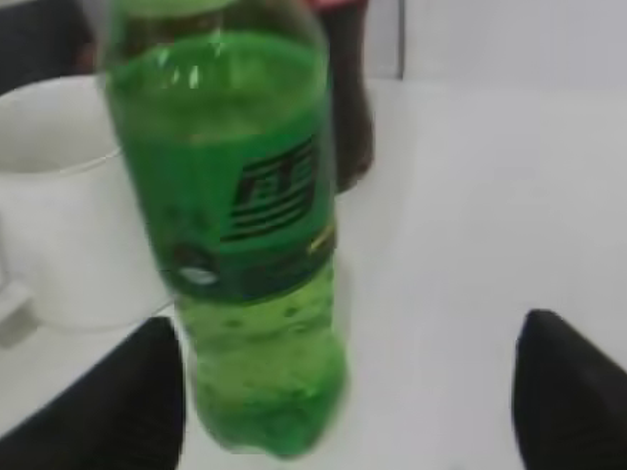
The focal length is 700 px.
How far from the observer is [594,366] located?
0.315 ft

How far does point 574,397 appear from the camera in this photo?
0.09 metres

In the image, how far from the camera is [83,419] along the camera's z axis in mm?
88

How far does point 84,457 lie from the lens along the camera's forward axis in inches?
3.30

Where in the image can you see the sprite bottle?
(236,235)

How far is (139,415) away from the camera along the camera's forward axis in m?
0.10

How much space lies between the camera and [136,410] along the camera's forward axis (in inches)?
3.93

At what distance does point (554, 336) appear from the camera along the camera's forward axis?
105 millimetres

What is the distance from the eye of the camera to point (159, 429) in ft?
0.36
